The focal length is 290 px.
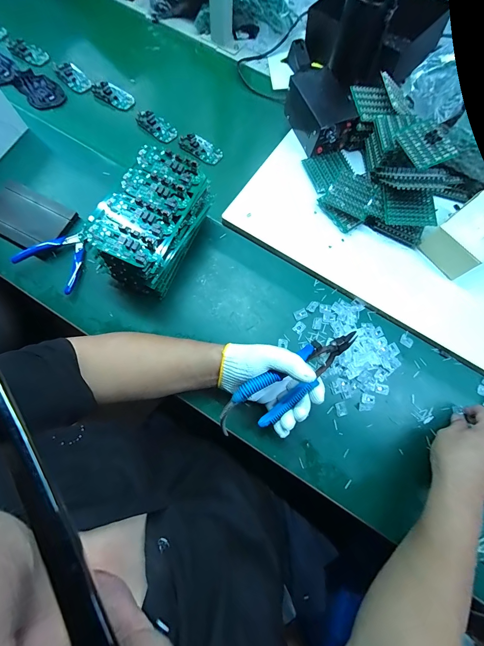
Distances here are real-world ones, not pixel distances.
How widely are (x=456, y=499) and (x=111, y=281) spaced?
0.575m

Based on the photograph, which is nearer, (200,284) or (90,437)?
(90,437)

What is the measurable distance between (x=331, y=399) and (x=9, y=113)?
2.428 ft

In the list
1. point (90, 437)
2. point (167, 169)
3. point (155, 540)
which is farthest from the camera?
point (167, 169)

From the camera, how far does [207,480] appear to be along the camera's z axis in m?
0.382

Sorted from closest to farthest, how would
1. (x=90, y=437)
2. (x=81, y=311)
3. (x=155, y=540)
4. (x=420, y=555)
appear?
(x=155, y=540) < (x=90, y=437) < (x=420, y=555) < (x=81, y=311)

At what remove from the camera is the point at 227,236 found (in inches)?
20.87

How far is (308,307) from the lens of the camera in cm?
49.5

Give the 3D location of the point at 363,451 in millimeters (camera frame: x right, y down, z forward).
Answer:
(187, 197, 442)

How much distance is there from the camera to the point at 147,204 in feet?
1.328

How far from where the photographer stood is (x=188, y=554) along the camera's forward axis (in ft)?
0.832

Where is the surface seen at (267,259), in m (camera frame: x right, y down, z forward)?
(0.047, -0.116, 0.524)

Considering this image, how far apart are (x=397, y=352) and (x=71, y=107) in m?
0.789

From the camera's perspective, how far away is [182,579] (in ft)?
0.757

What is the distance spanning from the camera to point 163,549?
24.4cm

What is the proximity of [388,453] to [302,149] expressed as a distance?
0.570 metres

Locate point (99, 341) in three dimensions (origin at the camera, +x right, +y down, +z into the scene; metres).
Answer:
(-0.197, 0.026, 0.399)

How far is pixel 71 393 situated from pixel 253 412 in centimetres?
25.2

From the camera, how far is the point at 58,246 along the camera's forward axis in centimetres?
48.5

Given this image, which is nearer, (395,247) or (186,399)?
(186,399)

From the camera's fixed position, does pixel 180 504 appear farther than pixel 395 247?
No

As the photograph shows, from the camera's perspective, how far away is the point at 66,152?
1.846ft

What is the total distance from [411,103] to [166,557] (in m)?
0.738
